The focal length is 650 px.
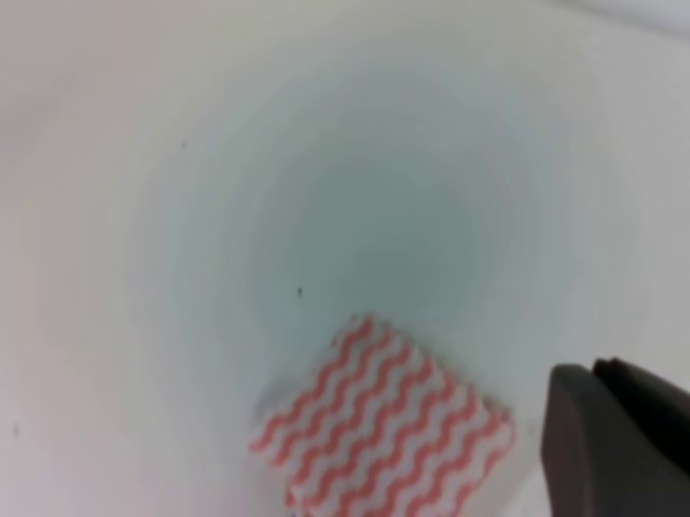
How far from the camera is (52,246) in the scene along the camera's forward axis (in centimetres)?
47.4

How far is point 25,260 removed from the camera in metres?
0.472

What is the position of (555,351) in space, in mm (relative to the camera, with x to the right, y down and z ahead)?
(127, 42, 375)

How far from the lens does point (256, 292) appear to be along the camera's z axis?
1.400ft

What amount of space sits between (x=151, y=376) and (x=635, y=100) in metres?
0.364

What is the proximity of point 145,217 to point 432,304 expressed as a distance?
0.217m

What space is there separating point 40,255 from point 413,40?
31.8 cm

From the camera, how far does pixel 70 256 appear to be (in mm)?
467

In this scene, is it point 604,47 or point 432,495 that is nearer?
point 432,495

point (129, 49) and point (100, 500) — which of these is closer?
point (100, 500)

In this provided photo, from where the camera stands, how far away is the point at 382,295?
41.0cm

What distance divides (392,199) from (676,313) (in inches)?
7.20

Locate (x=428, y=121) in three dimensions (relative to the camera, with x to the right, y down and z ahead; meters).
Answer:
(0.068, -0.111, 0.465)

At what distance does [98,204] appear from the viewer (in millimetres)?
484

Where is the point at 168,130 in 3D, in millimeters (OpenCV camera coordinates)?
(-126, -113, 505)

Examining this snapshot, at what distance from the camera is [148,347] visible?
16.62 inches

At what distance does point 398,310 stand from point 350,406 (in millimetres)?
66

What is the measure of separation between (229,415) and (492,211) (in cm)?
20.9

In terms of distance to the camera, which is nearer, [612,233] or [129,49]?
[612,233]

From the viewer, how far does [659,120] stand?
43.1cm

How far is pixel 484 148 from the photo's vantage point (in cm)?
44.6
